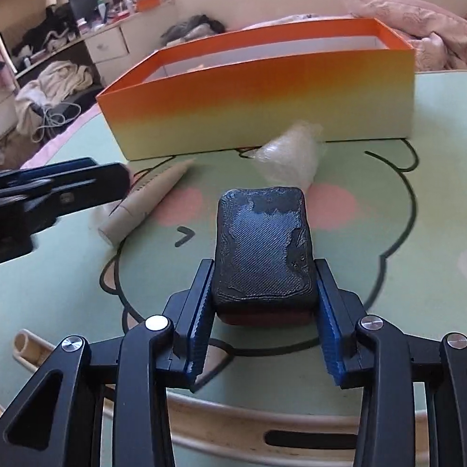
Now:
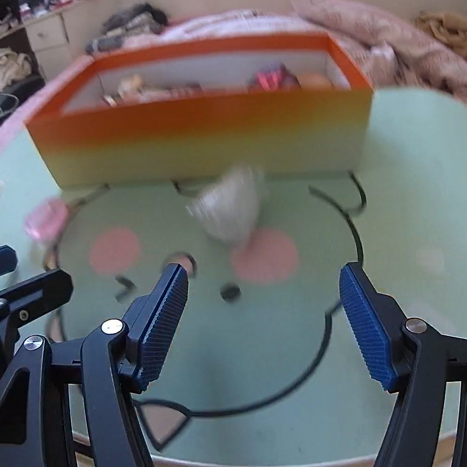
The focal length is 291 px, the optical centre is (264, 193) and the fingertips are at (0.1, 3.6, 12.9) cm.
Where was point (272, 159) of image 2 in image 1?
[329, 123]
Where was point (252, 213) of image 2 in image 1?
[312, 163]
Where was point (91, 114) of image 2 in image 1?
[159, 82]
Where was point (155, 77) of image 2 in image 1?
[217, 64]
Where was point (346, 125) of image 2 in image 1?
[394, 88]
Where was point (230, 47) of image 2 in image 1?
[285, 35]
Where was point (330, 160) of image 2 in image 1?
[382, 123]
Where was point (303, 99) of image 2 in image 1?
[352, 59]
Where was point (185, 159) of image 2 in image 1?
[247, 127]
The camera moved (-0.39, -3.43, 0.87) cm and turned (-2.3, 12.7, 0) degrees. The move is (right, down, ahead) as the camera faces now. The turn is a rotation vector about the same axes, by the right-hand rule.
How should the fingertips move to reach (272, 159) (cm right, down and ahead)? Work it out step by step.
Same point in image 1: (329, 123)
Lens distortion: small
With the camera's turn undone = (329, 123) rotated by (2.3, -12.7, 0) degrees = (264, 112)
Disparity in y = 112 − 159 = -47 px
Pixels from centre = 112 − 193 = -81 px
Depth = (focal length × move down − pixels from centre × move ahead) / disparity = (291 × (-3.43) − (-81) × 0.87) / (-47) = (-998.13 − (-70.47)) / (-47) = -927.66 / (-47) = 19.7 cm
Right of the camera = (x − centre x) × depth / focal length = (272 − 264) × 19.7 / 291 = 0.5 cm
Down from the camera = (y − centre y) × depth / focal length = (159 − 193) × 19.7 / 291 = -2.3 cm
Offset = (right, down, depth) − fingertips = (0.5, -2.3, 19.7) − (0.1, 3.6, 12.9) = (0.4, -5.9, 6.8) cm
If I closed now, would that point be between the fingertips? no
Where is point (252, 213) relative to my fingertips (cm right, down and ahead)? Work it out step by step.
Same point in image 1: (312, 163)
Lens distortion: small
With the camera's turn undone = (312, 163) rotated by (2.3, -12.7, 0) degrees = (247, 152)
Disparity in y = 152 − 213 = -61 px
Pixels from centre = 152 − 193 = -41 px
Depth = (focal length × move down − pixels from centre × move ahead) / disparity = (291 × (-3.43) − (-41) × 0.87) / (-61) = (-998.13 − (-35.67)) / (-61) = -962.46 / (-61) = 15.8 cm
Right of the camera = (x − centre x) × depth / focal length = (252 − 264) × 15.8 / 291 = -0.7 cm
Down from the camera = (y − centre y) × depth / focal length = (213 − 193) × 15.8 / 291 = 1.1 cm
Offset = (right, down, depth) − fingertips = (-0.7, 1.1, 15.8) − (0.1, 3.6, 12.9) = (-0.8, -2.5, 2.9) cm
If I closed now, would that point be between the fingertips? no
